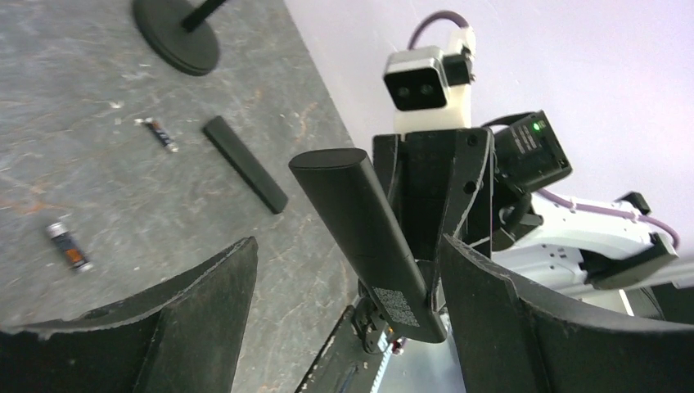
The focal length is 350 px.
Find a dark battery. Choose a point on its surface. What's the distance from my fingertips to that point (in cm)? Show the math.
Where the fingertips would meet: at (347, 243), depth: about 14.9 cm
Dark battery: at (56, 229), depth: about 27.1 cm
Ahead = object depth - fingertip depth = 27.1 - 14.9 = 12.2 cm
Right of the fingertips: about -22.8 cm
Down from the fingertips: about 0.6 cm
Distance = sqrt(ahead^2 + right^2 + down^2) = sqrt(12.2^2 + (-22.8)^2 + 0.6^2) = 25.9 cm
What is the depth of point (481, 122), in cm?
78.4
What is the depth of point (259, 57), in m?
0.607
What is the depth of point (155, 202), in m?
0.349
